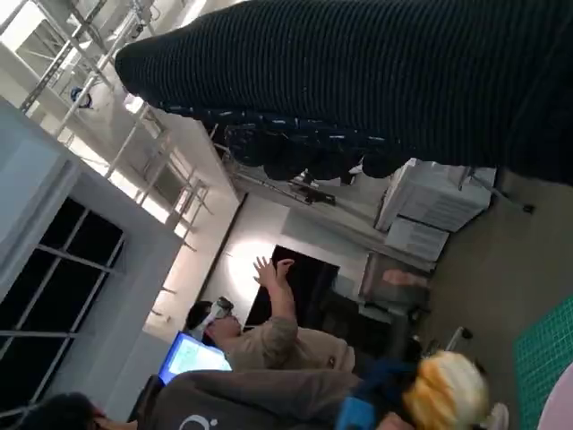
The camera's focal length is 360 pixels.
Question: The spot at <303, 408>: how much farther than the spot at <550, 31>?
Answer: The gap is 0.662 m.

Question: So how far away from us is the spot at <402, 23> in this picture?
Answer: The depth is 0.073 m.

Question: So how far away from us is the glove @ <376, 80> in this picture?
Answer: Somewhere near 0.076 m.

Question: The spot at <292, 409> — depth?
Answer: Around 0.721 m.

Question: The spot at <530, 32> — depth?
Answer: Maybe 0.063 m.

Question: depth of the spot at <422, 74>
Answer: The camera is 0.072 m from the spot at <422, 74>.

Question: How far does the spot at <347, 37> lie from the point of view of this shot?
Answer: Its depth is about 0.077 m.

Question: Measure the spot at <530, 32> to the glove @ <376, 80>, straight line.
Answer: ~0.027 m

